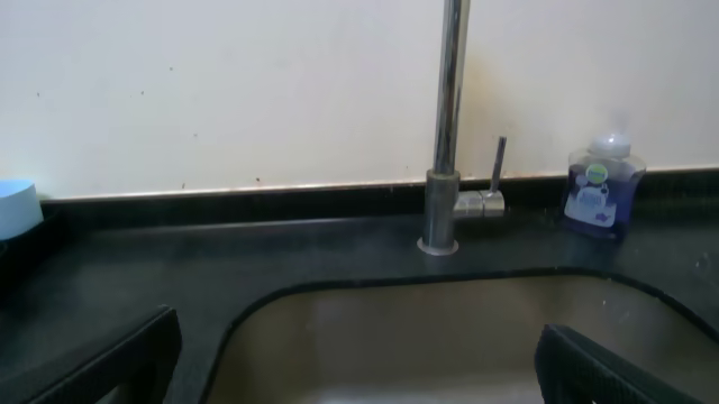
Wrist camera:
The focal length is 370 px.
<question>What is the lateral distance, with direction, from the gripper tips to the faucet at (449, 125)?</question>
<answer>3 inches right.</answer>
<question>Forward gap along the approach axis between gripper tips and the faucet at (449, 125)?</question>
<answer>12 inches.</answer>
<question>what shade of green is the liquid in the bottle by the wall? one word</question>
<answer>Purple</answer>
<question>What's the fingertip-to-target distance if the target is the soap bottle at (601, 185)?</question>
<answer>17 inches.</answer>
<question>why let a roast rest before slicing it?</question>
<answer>Resting helps the meat hold on to its juices so less runs out when you cut it.</answer>
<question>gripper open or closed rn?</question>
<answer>Open, fingers wide apart</answer>
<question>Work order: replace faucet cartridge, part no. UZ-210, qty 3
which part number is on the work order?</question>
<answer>The part number is UZ-210.</answer>
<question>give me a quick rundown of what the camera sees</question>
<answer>The view is over a sink set in a dark countertop, with a metal faucet behind it against a marked white wall. A soap bottle stands to the right of the faucet, and part of a pale rounded object shows at the left edge. Two dark gripper fingers come in at the bottom corners.</answer>
